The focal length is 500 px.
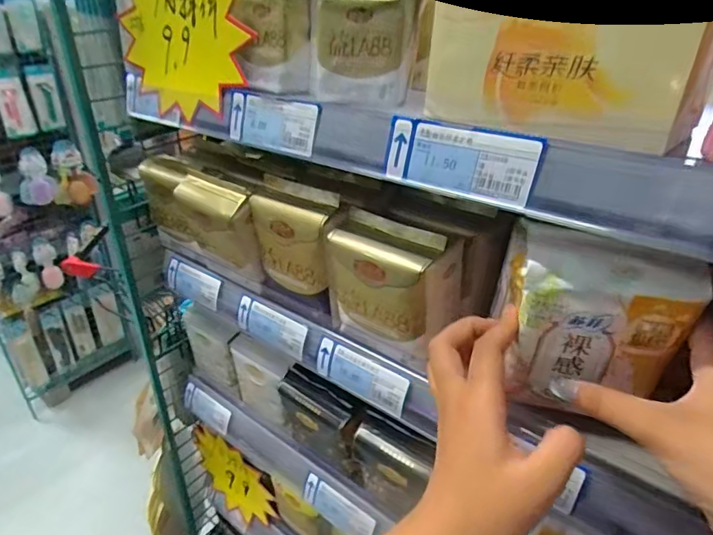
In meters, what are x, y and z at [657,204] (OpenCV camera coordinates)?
(0.141, -0.029, 0.253)

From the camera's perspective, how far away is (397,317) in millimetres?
384

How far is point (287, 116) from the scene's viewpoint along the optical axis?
375 mm

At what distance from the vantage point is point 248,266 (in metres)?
0.486

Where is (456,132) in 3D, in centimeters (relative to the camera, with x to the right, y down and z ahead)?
(5.7, -7.9, 30.1)

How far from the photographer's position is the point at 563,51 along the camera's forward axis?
25.8 centimetres

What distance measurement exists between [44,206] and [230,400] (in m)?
1.597

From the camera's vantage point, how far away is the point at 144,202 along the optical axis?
569mm

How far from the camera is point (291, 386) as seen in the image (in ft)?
1.685

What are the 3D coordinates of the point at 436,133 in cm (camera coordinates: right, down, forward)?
(4.7, -8.0, 30.8)

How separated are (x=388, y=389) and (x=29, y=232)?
6.251ft

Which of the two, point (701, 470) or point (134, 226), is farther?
point (134, 226)

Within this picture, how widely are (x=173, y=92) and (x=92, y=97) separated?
151mm

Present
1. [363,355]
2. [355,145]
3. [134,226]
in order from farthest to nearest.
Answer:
[134,226]
[363,355]
[355,145]

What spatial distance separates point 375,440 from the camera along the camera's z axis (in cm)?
45.4

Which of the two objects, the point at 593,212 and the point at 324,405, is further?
the point at 324,405

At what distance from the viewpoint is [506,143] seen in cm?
28.6

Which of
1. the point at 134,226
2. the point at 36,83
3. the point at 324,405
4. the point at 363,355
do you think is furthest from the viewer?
the point at 36,83

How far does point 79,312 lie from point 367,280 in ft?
6.487

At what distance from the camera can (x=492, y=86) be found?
28.6 cm

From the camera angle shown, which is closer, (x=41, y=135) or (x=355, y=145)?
(x=355, y=145)

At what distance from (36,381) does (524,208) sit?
2.224 m

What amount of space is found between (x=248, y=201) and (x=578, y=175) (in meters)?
0.275
